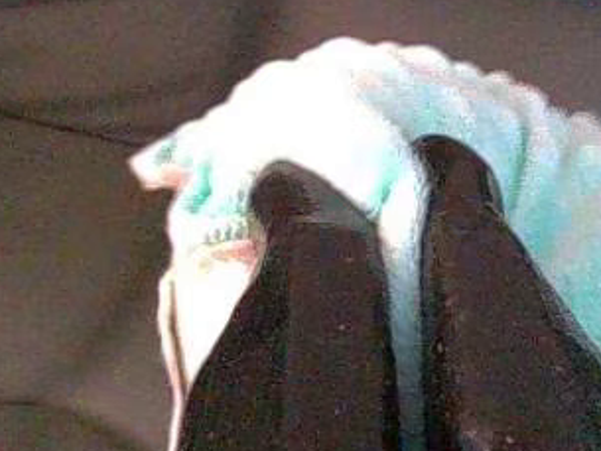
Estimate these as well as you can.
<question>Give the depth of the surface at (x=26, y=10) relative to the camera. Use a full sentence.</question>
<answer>From the viewpoint of this photo, the surface at (x=26, y=10) is 26.2 inches away.</answer>
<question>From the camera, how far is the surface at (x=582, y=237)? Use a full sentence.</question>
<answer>Judging by eye, the surface at (x=582, y=237) is 4.6 inches from the camera.</answer>
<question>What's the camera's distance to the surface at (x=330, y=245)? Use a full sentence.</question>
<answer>The z-distance from the camera to the surface at (x=330, y=245) is 3.0 inches.</answer>
